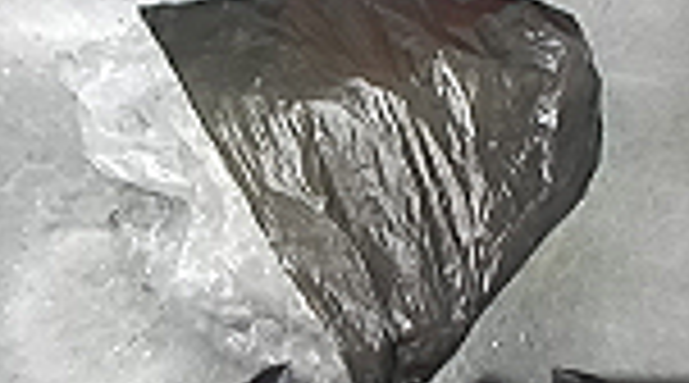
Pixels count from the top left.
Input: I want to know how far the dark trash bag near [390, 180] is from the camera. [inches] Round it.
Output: 9 in
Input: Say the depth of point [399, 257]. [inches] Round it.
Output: 9 in
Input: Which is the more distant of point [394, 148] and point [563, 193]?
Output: point [563, 193]
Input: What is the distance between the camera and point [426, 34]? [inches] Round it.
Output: 10 in
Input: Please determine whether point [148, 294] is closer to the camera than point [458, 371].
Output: yes
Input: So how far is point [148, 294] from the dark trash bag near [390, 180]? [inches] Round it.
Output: 10 in
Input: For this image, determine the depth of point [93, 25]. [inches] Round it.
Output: 14 in
